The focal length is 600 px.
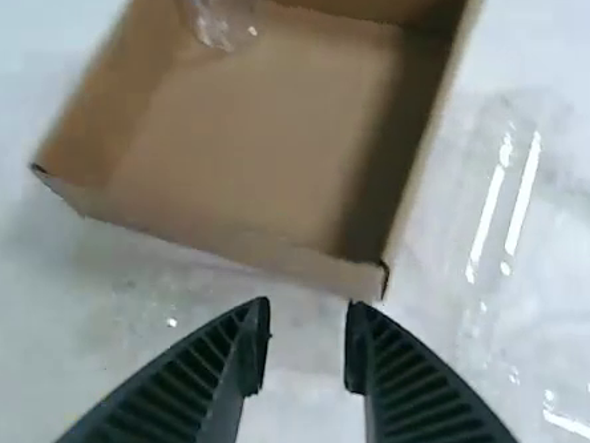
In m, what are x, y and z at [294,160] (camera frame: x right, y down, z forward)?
(0.000, -0.034, 0.334)

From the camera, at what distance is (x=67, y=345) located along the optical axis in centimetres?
28.8

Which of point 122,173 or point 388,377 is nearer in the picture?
point 388,377

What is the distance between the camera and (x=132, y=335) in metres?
0.286

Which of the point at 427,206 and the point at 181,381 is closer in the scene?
the point at 181,381

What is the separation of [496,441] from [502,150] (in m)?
0.259

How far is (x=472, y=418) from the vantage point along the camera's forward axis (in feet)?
0.301

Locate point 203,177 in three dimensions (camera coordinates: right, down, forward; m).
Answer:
(-0.049, -0.024, 0.326)

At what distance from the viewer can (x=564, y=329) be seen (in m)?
0.273

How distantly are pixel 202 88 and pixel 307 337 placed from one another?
0.166 meters

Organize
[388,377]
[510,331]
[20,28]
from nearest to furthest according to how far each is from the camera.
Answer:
[388,377], [510,331], [20,28]

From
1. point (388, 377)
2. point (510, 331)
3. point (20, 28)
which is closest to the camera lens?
point (388, 377)

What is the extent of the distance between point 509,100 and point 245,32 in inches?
6.32

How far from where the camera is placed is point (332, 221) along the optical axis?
1.014ft

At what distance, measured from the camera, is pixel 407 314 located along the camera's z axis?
0.934ft

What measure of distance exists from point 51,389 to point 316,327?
4.98 inches

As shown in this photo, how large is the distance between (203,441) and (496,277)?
0.223 meters

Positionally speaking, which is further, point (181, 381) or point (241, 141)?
point (241, 141)

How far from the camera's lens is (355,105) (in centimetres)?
34.6

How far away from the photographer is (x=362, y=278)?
255 mm

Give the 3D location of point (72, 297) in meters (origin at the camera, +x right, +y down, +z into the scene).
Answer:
(-0.109, 0.037, 0.296)

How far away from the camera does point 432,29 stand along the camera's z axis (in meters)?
0.354

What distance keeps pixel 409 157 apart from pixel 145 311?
0.521ft
